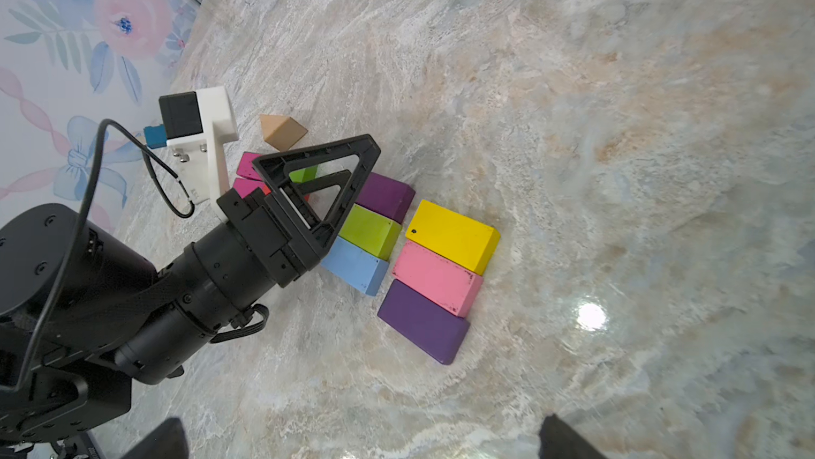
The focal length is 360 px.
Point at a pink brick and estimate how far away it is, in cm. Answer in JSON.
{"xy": [424, 269], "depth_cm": 25.7}
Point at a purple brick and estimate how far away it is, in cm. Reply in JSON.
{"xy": [417, 317], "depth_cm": 25.0}
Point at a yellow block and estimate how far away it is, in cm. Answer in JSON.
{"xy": [442, 229], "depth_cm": 25.7}
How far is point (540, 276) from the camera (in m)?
0.226
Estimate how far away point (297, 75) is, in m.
0.442
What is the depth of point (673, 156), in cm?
20.3
